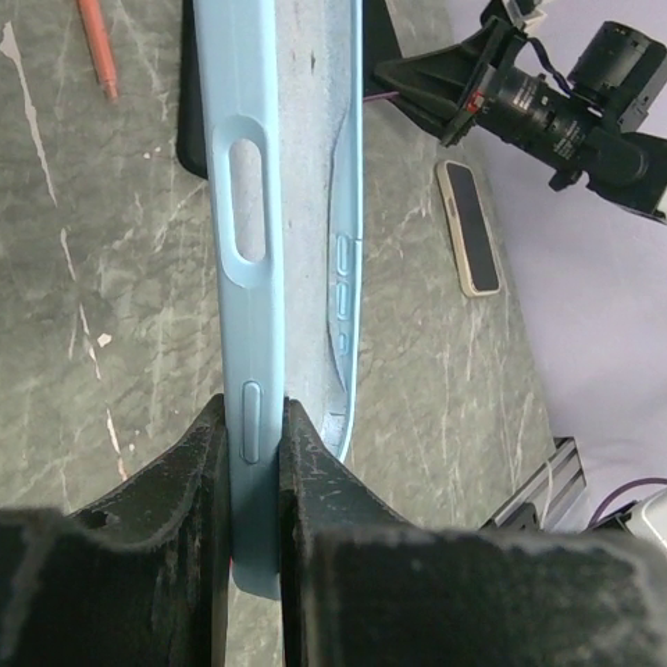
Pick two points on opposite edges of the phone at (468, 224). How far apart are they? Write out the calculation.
Actual size: about 15.1 cm
Edge pixels: (455, 163), (484, 295)
Apparent size = sqrt((484 - 455)^2 + (295 - 163)^2) = 135 px
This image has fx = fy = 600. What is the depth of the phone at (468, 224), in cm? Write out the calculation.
Distance from the camera = focal length * actual size / apparent size = 600 * 15.1 / 135 = 67.1 cm
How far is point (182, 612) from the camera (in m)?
0.07
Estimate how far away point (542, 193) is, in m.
0.78
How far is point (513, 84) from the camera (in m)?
0.51
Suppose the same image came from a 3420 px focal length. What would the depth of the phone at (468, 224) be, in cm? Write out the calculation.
Distance from the camera = focal length * actual size / apparent size = 3420 * 15.1 / 135 = 382.5 cm
